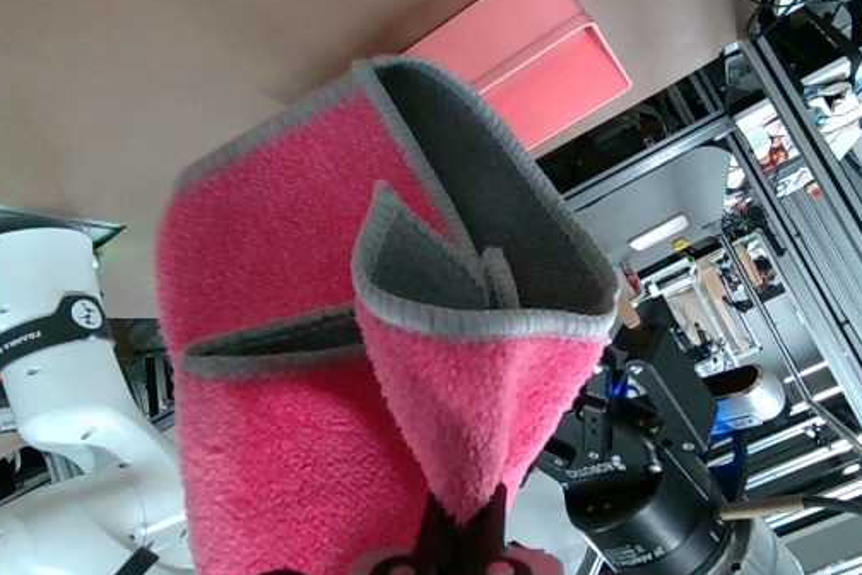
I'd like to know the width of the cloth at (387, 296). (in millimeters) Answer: Approximately 109 millimeters.
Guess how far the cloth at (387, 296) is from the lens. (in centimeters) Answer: Roughly 13.0 centimeters.
